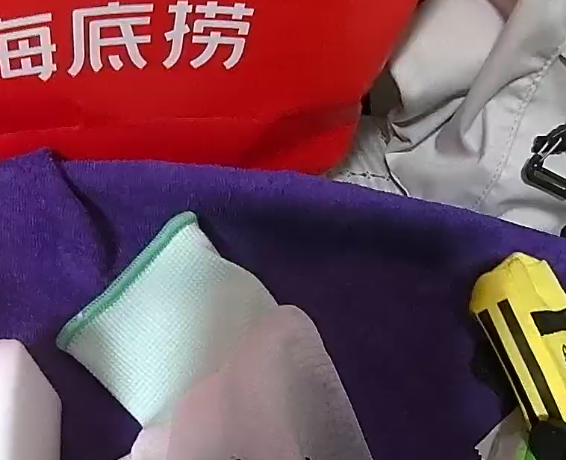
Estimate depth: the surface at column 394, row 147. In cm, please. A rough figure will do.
27 cm
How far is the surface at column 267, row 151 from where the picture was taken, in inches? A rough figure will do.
8 in
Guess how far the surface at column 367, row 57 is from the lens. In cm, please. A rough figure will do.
18 cm
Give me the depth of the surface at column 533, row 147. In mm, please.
203 mm
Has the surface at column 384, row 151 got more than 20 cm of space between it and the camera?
yes
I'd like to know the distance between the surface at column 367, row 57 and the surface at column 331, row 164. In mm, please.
65 mm
